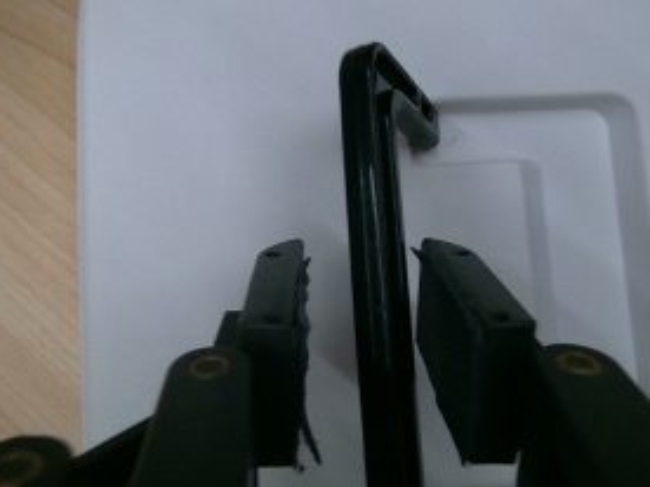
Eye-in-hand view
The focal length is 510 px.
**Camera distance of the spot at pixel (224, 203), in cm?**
13.0 cm

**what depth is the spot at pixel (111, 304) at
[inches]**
5.0 in

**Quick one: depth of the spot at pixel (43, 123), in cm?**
14.9 cm

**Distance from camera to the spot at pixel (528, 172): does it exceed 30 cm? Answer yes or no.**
no

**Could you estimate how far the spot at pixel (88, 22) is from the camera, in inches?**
5.7 in

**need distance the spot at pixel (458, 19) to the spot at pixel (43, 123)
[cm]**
12.3 cm

